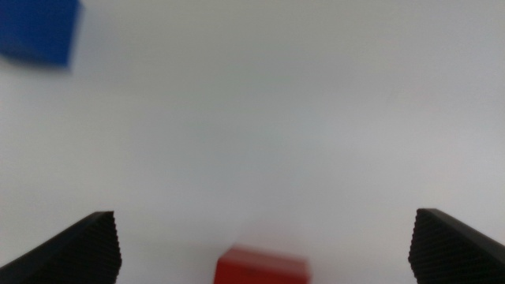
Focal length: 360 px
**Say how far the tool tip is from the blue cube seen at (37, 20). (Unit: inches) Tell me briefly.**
8.4 inches away.

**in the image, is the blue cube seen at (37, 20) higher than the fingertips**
Yes.

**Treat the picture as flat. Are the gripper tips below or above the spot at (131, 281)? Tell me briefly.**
The gripper tips appear above the spot at (131, 281) in the picture.

